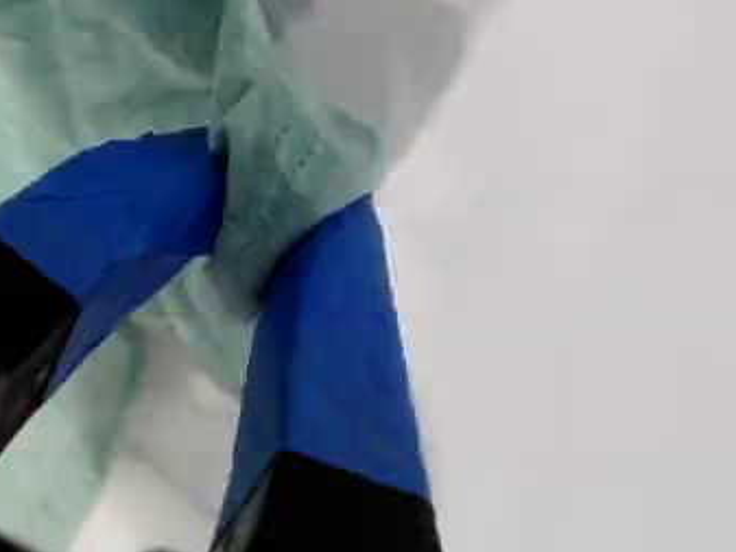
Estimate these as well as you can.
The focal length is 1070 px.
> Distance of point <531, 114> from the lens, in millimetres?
~190 mm.
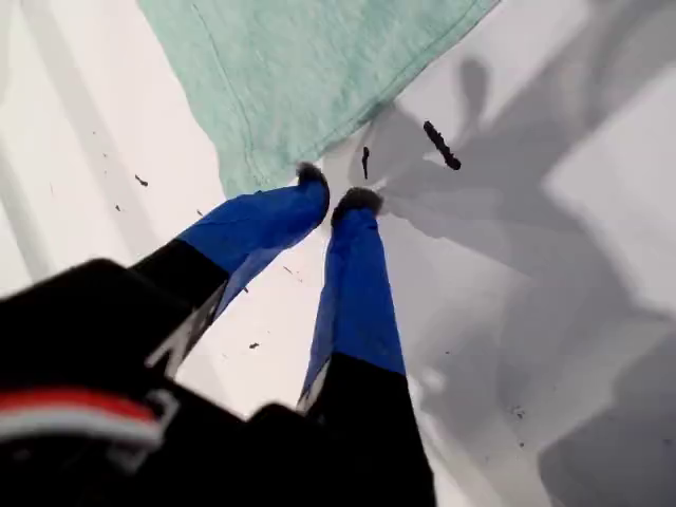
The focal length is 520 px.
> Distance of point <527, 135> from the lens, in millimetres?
~143 mm.
